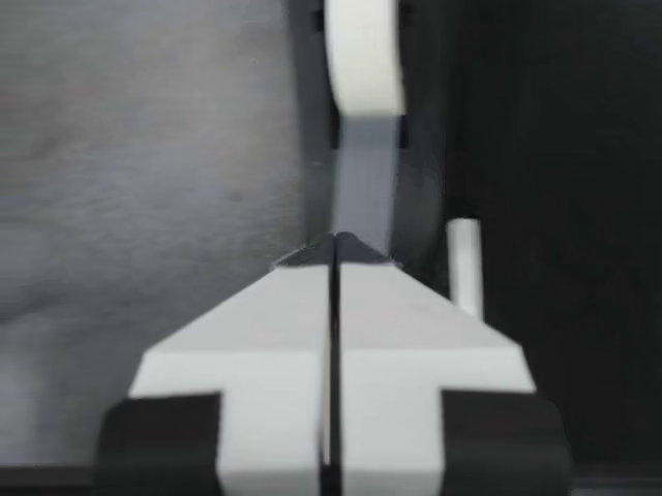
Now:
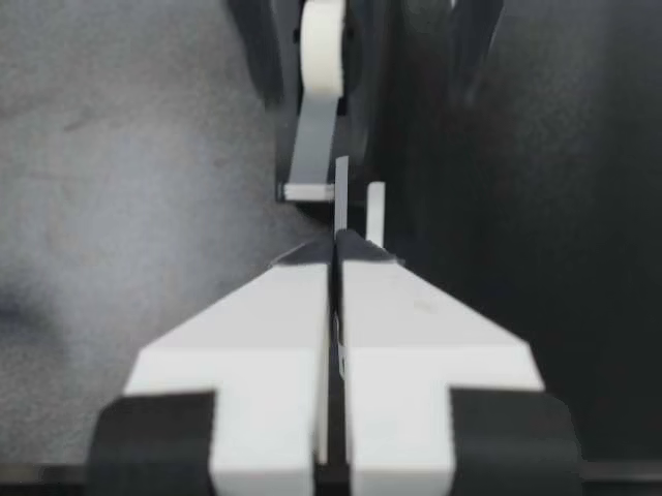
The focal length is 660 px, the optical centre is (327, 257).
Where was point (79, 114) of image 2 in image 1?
[42, 134]
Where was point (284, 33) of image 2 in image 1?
[299, 23]
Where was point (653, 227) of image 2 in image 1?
out of view
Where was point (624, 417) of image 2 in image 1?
out of view
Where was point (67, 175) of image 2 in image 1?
[43, 220]
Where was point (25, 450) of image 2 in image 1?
out of view
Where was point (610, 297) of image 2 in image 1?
out of view
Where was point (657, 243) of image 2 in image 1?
out of view
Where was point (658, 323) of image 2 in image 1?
out of view
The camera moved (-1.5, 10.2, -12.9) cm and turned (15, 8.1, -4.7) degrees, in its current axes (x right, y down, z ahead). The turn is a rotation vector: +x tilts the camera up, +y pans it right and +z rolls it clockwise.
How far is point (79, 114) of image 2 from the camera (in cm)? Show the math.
Match in image 1: (42, 134)
Lens distortion: small
Without the rotation = (42, 134) rotated by (-15, -8.1, 4.7) degrees = (-65, 278)
Shift in y = 278 − 114 = 164 px
Pixels from centre = 278 − 257 = 21 px
Depth = (focal length × move down − pixels from centre × move ahead) / shift = (660 × 10.2 − 21 × (-12.9)) / 164 = (6732 − (-270.9)) / 164 = 7002.9 / 164 = 42.7 cm
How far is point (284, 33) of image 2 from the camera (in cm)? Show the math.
Match in image 1: (299, 23)
Lens distortion: small
Without the rotation = (299, 23) rotated by (-15, -8.1, 4.7) degrees = (220, 198)
Shift in y = 198 − 33 = 165 px
Pixels from centre = 198 − 257 = -59 px
Depth = (focal length × move down − pixels from centre × move ahead) / shift = (660 × 10.2 − (-59) × (-12.9)) / 165 = (6732 − 761.1) / 165 = 5970.9 / 165 = 36.2 cm
